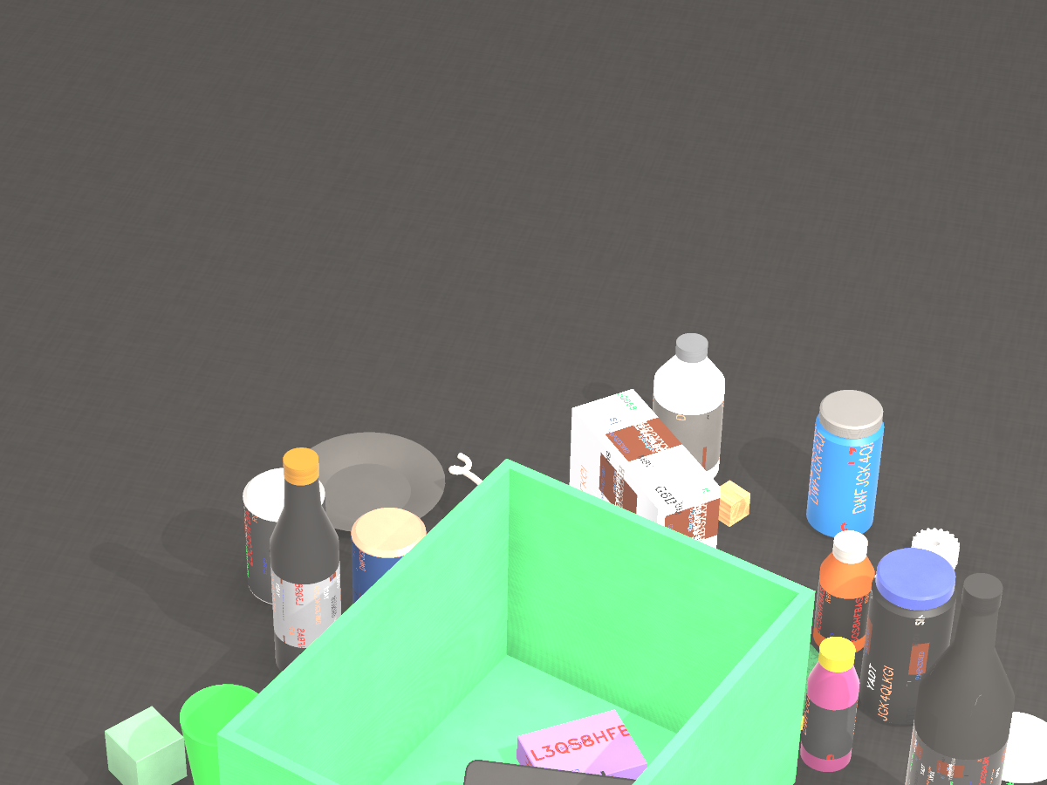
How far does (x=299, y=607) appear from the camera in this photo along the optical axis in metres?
2.49

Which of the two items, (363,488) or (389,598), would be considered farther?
(363,488)

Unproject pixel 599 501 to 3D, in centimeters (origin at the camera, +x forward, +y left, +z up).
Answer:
(240.8, -6.4, -9.2)

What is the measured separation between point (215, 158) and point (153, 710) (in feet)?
3.04

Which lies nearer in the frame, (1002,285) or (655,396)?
(655,396)

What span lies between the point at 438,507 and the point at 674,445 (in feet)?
1.10

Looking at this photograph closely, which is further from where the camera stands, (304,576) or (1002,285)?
(1002,285)

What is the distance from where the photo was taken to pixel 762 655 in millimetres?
2269

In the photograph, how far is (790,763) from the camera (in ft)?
7.98

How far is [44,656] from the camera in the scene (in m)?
2.57

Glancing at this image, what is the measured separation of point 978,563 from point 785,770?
36.8cm

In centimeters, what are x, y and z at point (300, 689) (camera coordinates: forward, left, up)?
(225.7, 17.5, -23.4)

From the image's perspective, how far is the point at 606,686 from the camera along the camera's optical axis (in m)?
2.52

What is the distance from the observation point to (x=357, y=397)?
9.416 feet

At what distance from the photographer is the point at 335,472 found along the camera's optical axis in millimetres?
2770

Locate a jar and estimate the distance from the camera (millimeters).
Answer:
[845,463], 2648 millimeters

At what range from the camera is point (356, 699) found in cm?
234.8

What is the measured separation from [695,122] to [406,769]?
1075mm

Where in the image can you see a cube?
(146, 750)
